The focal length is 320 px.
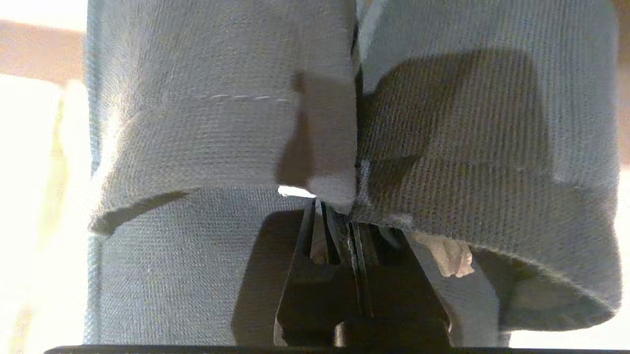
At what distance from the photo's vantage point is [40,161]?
0.283 meters

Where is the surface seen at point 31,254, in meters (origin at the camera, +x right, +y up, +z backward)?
(-0.263, -0.070, -0.289)

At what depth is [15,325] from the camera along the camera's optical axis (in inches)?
11.53

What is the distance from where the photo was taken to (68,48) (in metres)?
0.206

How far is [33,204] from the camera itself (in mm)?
286

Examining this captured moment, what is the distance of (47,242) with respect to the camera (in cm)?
28.9

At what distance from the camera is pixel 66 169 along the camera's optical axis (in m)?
0.284

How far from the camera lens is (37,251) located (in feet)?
0.948

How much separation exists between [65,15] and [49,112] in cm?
11.6

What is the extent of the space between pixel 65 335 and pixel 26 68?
24.5cm

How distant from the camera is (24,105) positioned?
0.280 meters

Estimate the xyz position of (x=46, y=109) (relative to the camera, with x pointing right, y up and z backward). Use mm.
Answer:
(-242, 62, -280)

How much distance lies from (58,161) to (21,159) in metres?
0.033

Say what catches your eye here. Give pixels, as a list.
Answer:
- slippers [231, 123]
